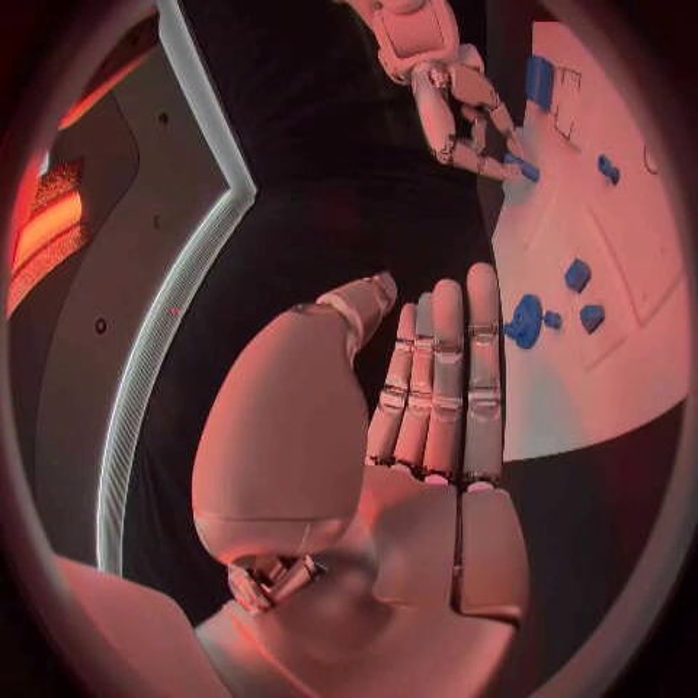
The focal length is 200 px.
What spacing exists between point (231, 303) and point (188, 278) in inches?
21.58

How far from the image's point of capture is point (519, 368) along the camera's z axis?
227 mm

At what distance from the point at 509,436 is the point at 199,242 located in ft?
5.877

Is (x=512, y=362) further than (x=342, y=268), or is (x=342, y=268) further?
(x=342, y=268)

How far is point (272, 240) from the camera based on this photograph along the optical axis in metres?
1.035

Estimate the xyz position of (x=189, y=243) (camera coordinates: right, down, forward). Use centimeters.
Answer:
(-117.5, -61.4, 107.8)

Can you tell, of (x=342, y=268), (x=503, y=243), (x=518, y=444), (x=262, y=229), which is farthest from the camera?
(x=262, y=229)

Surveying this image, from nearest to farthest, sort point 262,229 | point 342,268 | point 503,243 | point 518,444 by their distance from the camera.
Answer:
1. point 518,444
2. point 503,243
3. point 342,268
4. point 262,229

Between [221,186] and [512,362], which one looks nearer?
[512,362]

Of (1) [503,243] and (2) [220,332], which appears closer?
(1) [503,243]

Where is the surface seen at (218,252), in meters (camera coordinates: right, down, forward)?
(-1.009, -0.590, 1.246)

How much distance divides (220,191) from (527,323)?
194.0 cm

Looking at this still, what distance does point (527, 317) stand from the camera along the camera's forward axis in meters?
0.196

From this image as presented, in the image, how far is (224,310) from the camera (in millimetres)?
976

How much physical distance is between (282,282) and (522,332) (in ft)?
2.990

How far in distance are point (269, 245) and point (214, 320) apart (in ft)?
1.565

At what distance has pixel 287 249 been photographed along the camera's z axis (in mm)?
960

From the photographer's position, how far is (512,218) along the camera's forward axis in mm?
252

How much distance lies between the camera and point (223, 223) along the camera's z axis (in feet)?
4.081

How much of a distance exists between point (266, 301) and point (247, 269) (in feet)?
1.007

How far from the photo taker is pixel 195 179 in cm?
106.4

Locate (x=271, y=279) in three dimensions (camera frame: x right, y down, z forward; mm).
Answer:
(-399, -276, 923)

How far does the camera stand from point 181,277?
1.052 meters
